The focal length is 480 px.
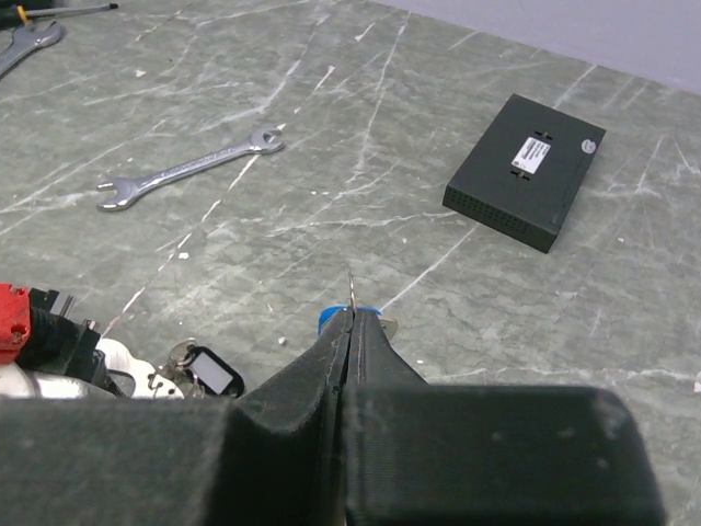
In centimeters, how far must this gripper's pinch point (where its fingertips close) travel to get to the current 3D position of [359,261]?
23.5

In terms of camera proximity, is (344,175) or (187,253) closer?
(187,253)

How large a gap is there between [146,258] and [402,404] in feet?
1.27

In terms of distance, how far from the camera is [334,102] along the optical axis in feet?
1.64

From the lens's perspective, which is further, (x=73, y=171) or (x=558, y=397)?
(x=73, y=171)

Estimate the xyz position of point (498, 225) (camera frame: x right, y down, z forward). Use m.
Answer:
(0.127, -0.032, 0.400)

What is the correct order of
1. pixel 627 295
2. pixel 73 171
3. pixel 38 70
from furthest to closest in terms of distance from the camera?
pixel 38 70 → pixel 73 171 → pixel 627 295

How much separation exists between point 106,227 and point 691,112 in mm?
611

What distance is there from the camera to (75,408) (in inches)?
1.38

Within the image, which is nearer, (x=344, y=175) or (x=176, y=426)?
(x=176, y=426)

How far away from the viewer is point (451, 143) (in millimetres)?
470

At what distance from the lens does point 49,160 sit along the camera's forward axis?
44.2 cm

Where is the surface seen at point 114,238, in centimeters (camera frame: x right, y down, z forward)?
(-19.0, -2.0, 39.3)

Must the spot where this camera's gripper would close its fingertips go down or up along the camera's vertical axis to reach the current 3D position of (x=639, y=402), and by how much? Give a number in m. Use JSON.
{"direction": "down", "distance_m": 0.080}

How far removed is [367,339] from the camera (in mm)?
114

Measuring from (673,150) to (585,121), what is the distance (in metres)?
0.09

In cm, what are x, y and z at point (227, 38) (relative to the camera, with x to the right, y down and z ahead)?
(-14.4, -26.4, 56.4)

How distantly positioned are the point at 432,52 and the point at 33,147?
43.2cm

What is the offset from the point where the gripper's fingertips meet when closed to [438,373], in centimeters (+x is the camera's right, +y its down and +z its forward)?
(6.0, 5.9, 18.1)

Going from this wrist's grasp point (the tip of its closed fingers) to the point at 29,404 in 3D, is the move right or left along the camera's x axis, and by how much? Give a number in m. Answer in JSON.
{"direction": "left", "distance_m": 0.025}

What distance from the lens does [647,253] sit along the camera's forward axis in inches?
15.54

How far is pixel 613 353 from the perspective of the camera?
34.1 cm

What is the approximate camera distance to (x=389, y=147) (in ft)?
1.52

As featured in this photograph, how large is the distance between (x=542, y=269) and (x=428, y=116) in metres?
0.21

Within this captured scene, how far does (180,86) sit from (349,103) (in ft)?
0.59

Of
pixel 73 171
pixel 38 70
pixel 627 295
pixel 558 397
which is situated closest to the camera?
pixel 558 397

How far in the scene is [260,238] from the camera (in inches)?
15.59
